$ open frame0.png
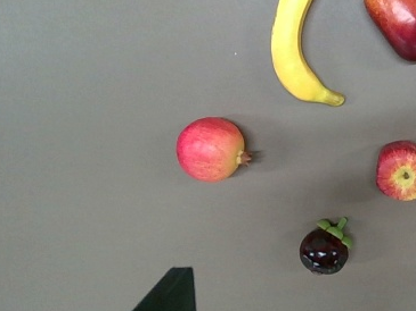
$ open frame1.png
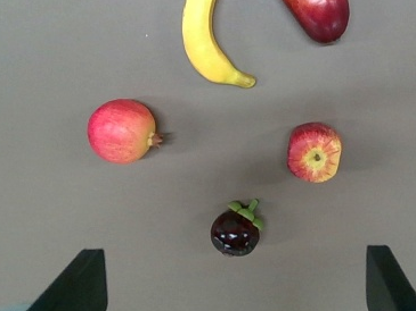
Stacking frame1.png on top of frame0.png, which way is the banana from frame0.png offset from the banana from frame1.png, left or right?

Right

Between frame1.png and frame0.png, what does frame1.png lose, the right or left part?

Left

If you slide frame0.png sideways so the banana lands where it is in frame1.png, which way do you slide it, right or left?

Left

